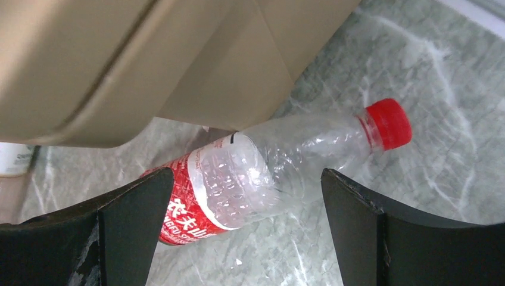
If you slide a card upward over the picture from the bottom, which of the red cap seen at (x=386, y=112) or the bottle seen at (x=246, y=178) disappears later?
Options: the red cap | the bottle
the red cap
Sweeping the red cap seen at (x=386, y=112) farther from the bottle seen at (x=246, y=178): fingers go on which side of the red cap seen at (x=386, y=112), right or left, in the camera view?
Options: left | right
left
